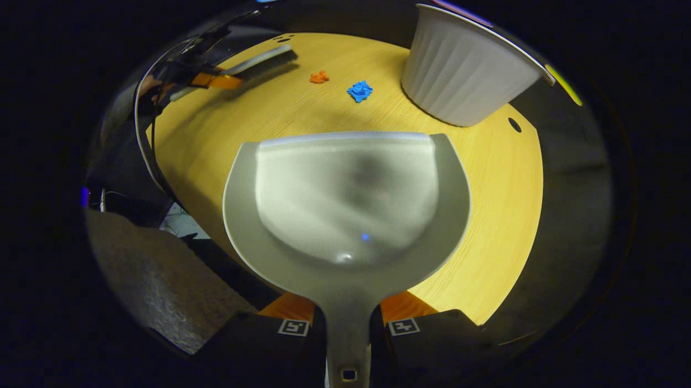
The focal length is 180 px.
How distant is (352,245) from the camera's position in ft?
0.475

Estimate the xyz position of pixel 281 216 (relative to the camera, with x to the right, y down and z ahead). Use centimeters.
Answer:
(-5.9, 2.4, 15.6)

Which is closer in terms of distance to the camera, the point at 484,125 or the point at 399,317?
the point at 399,317

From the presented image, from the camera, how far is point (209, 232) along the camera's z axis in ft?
0.659

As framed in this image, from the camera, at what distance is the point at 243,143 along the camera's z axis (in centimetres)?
15.5

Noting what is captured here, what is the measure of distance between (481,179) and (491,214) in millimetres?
67

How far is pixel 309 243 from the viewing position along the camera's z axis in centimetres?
14.6

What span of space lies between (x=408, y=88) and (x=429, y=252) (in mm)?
298

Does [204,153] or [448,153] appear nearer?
[448,153]

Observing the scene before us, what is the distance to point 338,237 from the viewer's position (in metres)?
0.148

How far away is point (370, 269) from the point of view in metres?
0.129

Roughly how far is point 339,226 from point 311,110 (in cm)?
22.2

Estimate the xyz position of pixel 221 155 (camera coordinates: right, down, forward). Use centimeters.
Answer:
(-20.7, -7.5, 23.6)

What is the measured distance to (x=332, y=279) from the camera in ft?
0.391

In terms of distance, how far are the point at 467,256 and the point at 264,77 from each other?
56.2 centimetres

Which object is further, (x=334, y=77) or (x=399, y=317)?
(x=334, y=77)

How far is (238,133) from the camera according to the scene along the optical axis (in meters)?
0.248

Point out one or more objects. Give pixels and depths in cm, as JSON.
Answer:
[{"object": "dustpan", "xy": [345, 201], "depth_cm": 15.9}]
